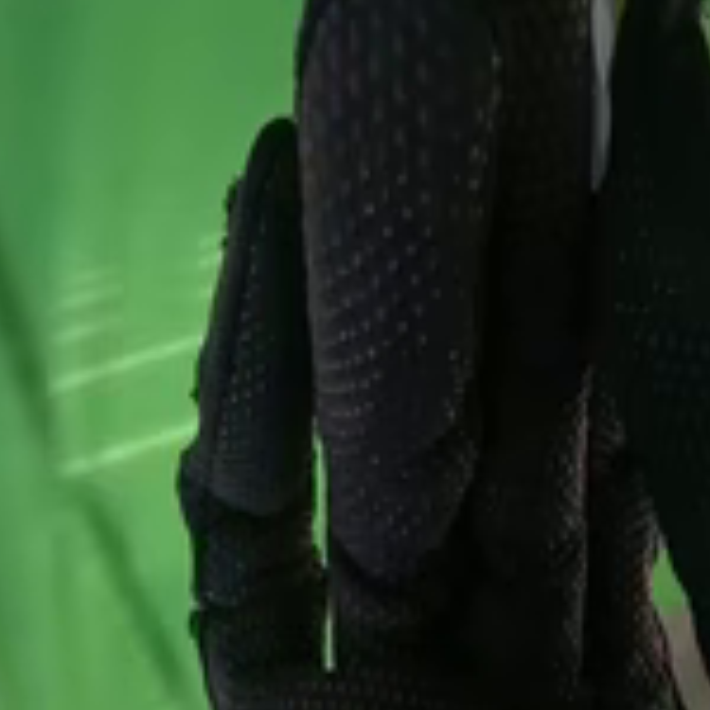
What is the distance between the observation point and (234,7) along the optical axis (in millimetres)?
1162

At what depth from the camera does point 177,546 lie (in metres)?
1.333

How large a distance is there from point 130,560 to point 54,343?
31.8cm

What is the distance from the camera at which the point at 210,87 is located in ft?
3.874

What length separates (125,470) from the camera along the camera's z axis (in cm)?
128.6

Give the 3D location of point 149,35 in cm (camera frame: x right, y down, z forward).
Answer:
(-40.8, -36.2, 116.1)

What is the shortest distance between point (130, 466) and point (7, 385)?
0.248 m

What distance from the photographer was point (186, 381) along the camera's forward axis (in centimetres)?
127.4

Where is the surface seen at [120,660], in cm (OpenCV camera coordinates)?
(-55.1, 41.1, 134.4)

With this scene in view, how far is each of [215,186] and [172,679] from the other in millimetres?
692

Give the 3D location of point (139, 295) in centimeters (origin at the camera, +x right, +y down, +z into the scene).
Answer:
(-45.6, -7.0, 123.0)

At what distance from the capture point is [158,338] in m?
1.249

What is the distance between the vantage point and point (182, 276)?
1232 mm

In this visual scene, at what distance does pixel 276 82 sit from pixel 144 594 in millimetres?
741

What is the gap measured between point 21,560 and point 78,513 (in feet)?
0.410

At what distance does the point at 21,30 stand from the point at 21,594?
2.199 ft

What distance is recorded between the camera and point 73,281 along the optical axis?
121.3 cm

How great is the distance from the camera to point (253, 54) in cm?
117.6
